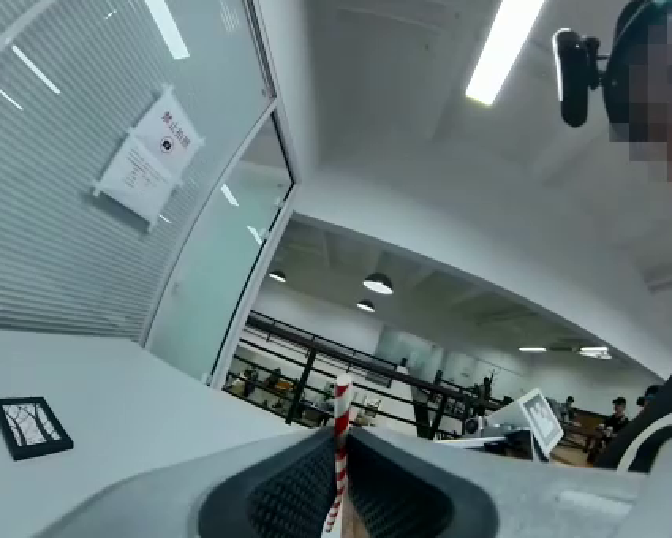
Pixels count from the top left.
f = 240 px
nearer the camera, the spot at pixel [481, 285] or the spot at pixel [283, 265]:
the spot at pixel [481, 285]
measured depth of the straw:
0.3 feet
range to the spot at pixel [532, 214]:
7.8 feet
